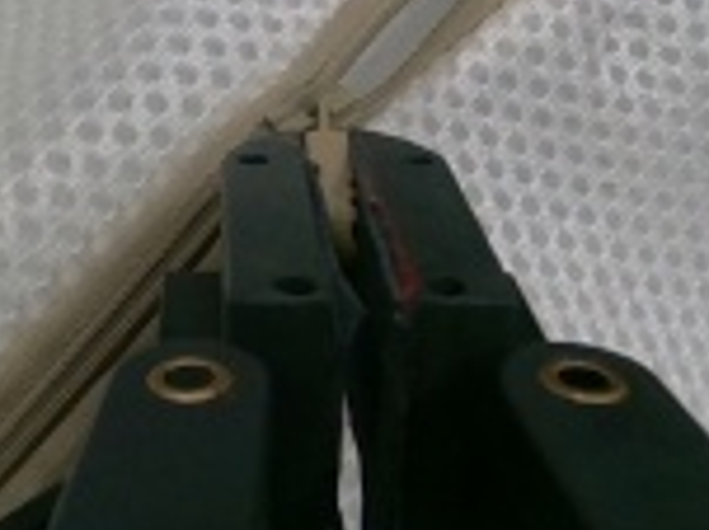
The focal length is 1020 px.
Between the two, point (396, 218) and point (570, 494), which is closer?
point (570, 494)

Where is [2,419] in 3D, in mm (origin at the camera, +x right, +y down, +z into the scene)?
(-35, 15, 99)

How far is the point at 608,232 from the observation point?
0.137 m

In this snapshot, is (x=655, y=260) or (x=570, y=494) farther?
(x=655, y=260)

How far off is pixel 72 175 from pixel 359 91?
0.131 feet

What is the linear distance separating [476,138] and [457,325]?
0.179 feet

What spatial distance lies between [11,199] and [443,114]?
0.173 feet

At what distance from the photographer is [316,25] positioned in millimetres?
128

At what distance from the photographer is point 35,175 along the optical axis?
0.109 metres

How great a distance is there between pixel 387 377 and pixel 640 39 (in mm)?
86

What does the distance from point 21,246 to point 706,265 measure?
0.093 m

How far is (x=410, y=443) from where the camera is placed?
78 millimetres

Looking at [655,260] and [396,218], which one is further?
[655,260]

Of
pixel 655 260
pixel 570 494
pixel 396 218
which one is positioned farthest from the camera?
pixel 655 260

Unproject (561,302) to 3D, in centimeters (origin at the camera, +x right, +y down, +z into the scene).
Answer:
(2.5, 0.4, 12.9)

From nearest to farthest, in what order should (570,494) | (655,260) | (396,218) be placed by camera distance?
(570,494) < (396,218) < (655,260)

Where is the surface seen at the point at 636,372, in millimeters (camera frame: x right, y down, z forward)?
(19, 7, 73)

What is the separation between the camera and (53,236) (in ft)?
0.346

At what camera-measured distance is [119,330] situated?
10.7 cm

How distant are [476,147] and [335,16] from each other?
0.025 meters

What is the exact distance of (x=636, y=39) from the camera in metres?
0.147

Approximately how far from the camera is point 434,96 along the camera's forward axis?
0.413ft

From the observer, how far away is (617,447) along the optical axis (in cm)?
6.6
